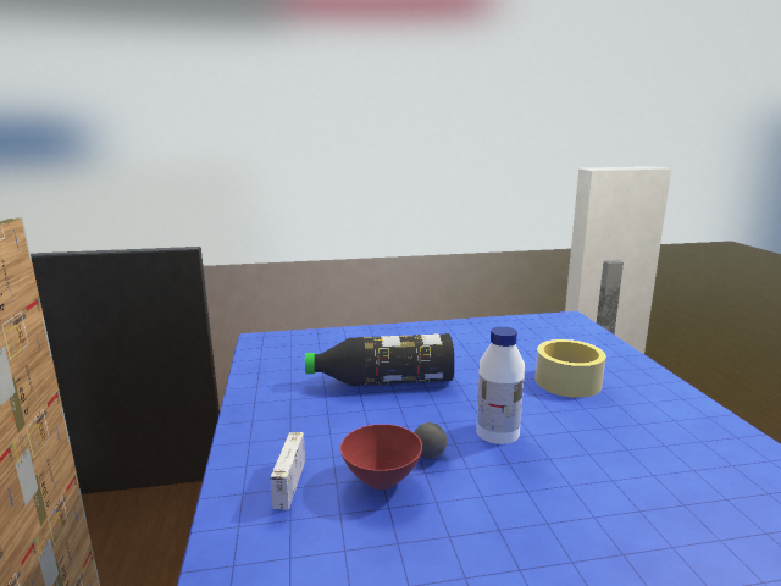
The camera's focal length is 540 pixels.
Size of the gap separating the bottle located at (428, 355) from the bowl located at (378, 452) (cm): 15
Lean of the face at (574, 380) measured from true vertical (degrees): 0
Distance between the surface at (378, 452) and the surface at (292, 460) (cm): 10
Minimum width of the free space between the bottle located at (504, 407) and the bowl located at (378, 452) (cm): 10
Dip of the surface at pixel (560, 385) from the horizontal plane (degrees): 90
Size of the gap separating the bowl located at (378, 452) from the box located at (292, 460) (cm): 5
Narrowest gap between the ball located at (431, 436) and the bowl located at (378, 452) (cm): 1
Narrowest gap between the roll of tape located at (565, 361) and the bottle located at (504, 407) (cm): 11
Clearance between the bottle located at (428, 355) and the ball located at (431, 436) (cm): 14
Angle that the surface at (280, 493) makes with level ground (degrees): 90
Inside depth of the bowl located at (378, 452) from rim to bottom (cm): 4
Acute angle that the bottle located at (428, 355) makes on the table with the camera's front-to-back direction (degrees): 85
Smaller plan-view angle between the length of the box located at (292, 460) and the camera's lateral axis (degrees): 87
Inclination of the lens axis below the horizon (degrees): 17
